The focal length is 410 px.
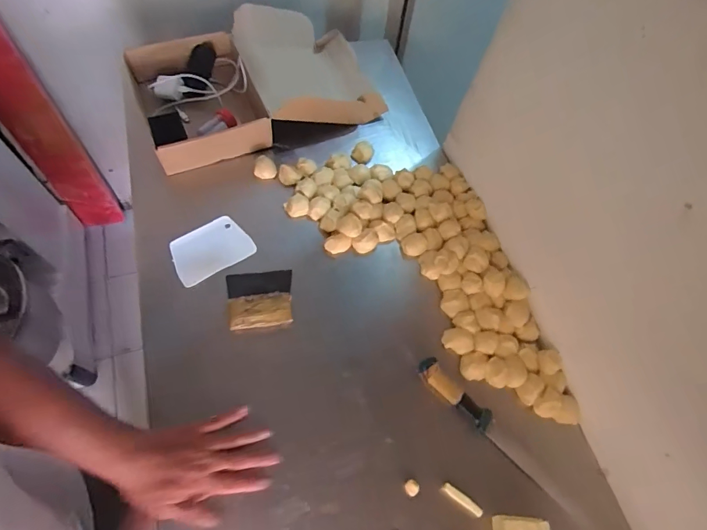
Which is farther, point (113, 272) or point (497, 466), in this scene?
point (113, 272)

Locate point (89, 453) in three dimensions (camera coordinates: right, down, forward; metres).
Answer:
(-0.307, 0.219, 0.480)

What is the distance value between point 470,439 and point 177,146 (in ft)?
2.194

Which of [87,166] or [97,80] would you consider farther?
[87,166]

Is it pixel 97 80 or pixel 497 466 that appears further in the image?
pixel 97 80

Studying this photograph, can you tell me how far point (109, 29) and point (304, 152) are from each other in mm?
792

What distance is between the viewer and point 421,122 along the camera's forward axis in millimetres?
1061

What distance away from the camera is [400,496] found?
1.854 ft

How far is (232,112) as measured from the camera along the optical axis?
2.659 ft

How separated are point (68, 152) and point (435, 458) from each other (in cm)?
140.1

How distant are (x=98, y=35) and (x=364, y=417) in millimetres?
1260

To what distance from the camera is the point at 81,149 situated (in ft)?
4.521

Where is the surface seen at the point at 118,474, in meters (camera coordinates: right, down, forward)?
(-0.278, 0.248, 0.490)

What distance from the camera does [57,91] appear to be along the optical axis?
1.242 meters

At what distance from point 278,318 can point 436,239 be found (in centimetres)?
30.8

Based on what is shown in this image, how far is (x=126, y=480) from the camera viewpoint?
1.614 ft

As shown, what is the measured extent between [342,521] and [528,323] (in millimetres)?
409

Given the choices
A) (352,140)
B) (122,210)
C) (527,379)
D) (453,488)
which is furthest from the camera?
(122,210)

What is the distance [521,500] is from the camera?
569 mm

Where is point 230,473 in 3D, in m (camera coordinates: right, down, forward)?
(-0.161, 0.273, 0.541)

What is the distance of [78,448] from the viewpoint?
1.555ft

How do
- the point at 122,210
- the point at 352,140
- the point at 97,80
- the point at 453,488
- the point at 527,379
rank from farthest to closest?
the point at 122,210 > the point at 97,80 > the point at 352,140 > the point at 527,379 > the point at 453,488

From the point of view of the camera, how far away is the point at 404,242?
0.737 meters
